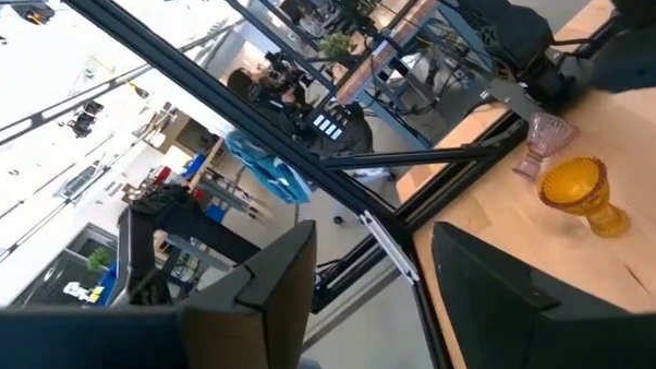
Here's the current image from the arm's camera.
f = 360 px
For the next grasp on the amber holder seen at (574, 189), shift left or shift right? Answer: Right
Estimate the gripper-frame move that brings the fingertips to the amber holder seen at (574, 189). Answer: 22.7cm to the right, 8.5cm down, 24.2cm forward
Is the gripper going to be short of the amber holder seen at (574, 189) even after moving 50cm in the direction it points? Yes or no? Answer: No
